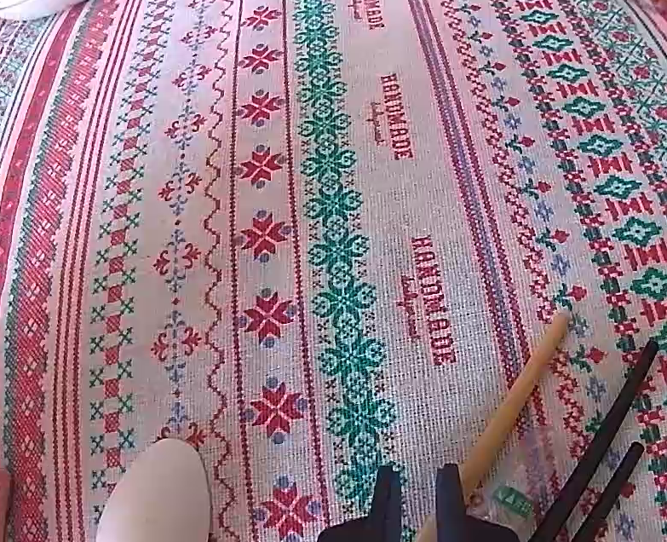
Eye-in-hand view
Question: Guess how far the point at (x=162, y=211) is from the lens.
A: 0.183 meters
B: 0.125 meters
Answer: A

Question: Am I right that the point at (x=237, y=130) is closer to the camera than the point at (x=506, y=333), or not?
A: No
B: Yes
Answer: A

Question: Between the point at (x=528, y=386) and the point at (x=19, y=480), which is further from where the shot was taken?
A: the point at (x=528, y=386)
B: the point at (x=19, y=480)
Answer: B

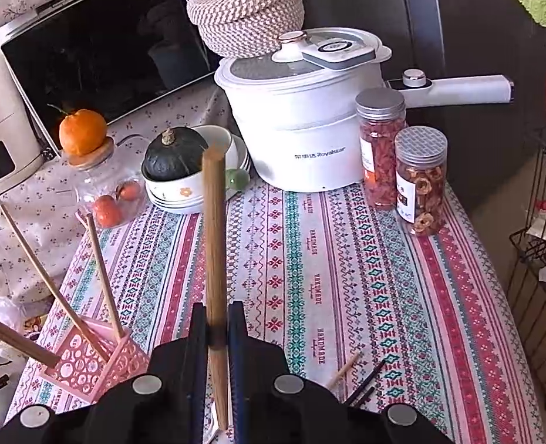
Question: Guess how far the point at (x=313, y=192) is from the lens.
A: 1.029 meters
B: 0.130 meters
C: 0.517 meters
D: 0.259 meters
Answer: C

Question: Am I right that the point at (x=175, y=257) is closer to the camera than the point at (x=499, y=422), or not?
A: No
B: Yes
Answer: A

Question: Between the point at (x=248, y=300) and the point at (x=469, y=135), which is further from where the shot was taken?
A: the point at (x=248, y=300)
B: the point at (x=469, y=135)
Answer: B

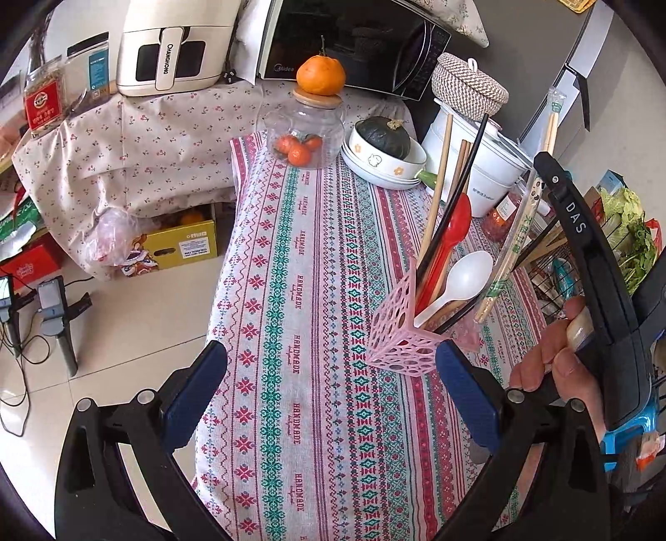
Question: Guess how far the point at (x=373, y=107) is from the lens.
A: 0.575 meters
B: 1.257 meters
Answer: A

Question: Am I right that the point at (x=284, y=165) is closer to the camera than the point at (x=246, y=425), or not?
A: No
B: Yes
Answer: A

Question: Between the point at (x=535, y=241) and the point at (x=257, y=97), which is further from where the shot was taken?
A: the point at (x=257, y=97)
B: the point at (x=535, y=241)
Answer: A

